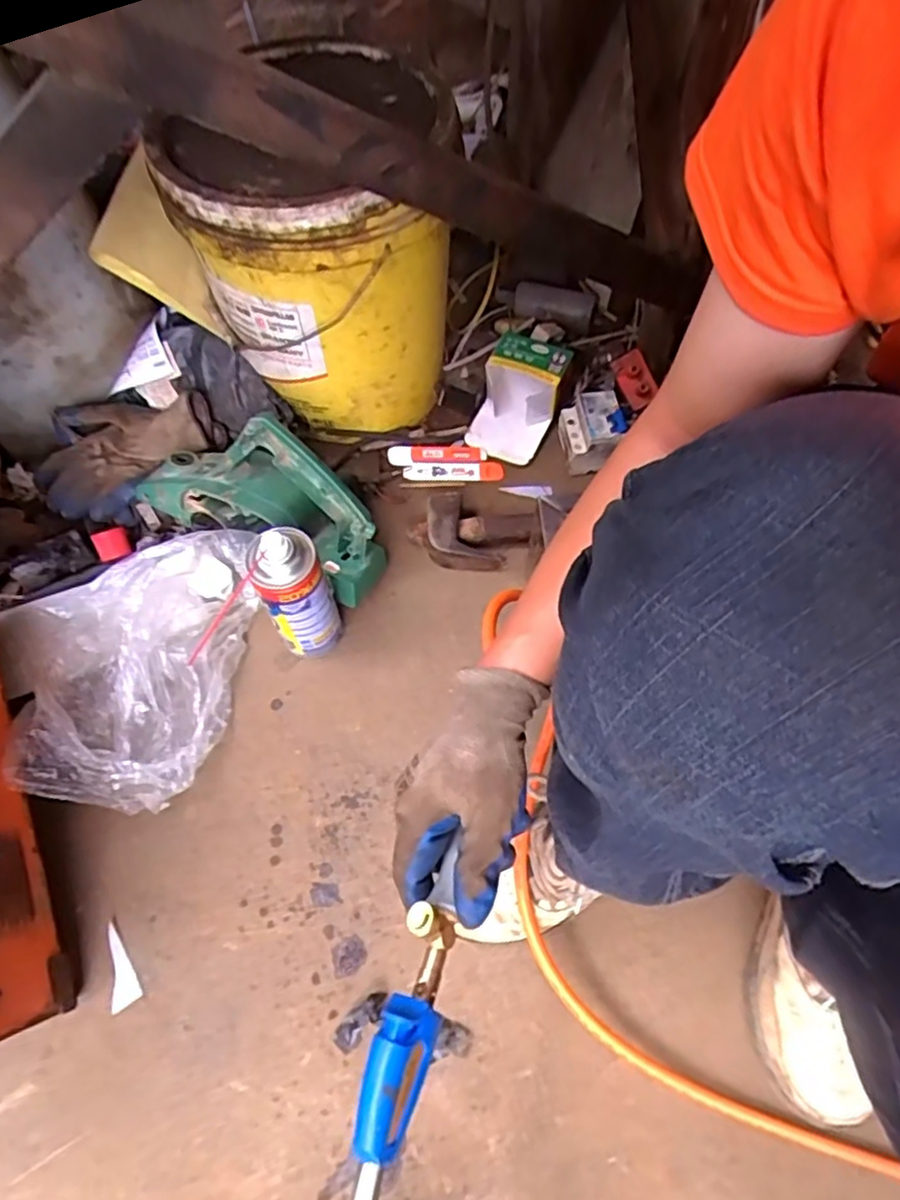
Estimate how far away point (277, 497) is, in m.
0.667
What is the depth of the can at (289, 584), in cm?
65.0
